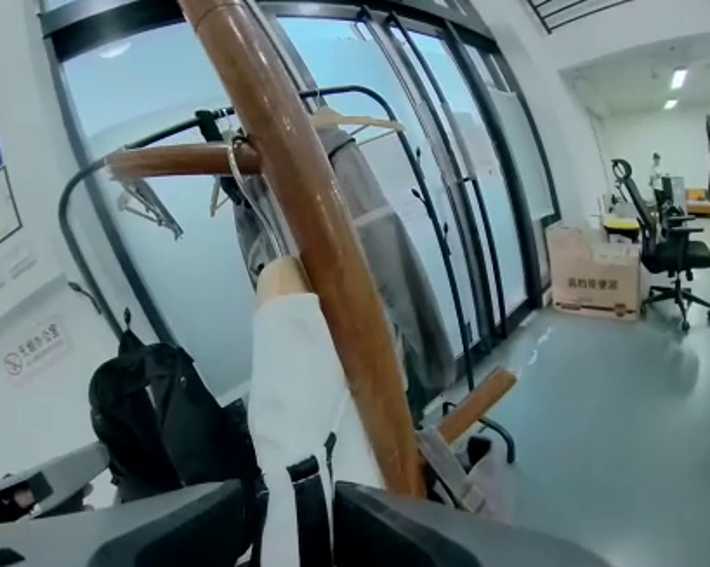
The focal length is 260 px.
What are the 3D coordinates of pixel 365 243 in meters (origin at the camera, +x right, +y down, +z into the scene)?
(0.025, -0.091, 0.619)

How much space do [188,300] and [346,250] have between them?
914 mm

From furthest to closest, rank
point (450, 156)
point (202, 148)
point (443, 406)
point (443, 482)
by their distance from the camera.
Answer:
point (450, 156) → point (443, 406) → point (443, 482) → point (202, 148)

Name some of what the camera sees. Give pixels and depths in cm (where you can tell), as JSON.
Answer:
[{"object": "rack pole", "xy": [290, 181], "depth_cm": 12.5}, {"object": "striped cloth", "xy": [294, 406]}]

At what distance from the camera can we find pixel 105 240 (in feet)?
2.045

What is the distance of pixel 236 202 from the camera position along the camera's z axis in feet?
2.204

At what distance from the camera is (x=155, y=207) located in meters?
0.582

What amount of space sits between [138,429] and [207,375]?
48.5cm

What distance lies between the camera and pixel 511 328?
76.67 inches

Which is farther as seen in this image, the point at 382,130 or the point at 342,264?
the point at 382,130

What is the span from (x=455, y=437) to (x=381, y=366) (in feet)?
0.285

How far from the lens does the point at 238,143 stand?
123 millimetres

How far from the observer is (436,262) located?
4.835ft

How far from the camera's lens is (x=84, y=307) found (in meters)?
0.435

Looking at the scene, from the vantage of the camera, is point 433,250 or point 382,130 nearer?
point 382,130

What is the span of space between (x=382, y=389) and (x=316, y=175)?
12.0 centimetres

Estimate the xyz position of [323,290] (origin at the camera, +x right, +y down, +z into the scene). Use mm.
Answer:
(-16, 3, 136)

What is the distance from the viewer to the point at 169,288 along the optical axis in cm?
78.8
